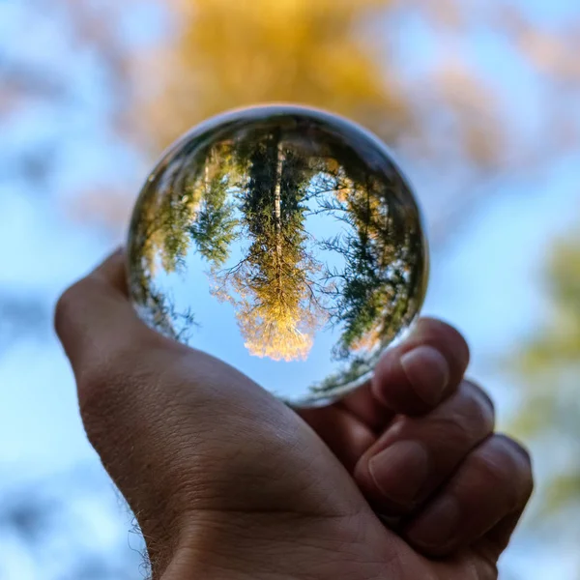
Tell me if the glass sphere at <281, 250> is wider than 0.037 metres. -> yep
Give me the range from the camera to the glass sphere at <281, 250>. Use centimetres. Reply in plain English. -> In this image, the depth of the glass sphere at <281, 250> is roughly 23.5 centimetres.
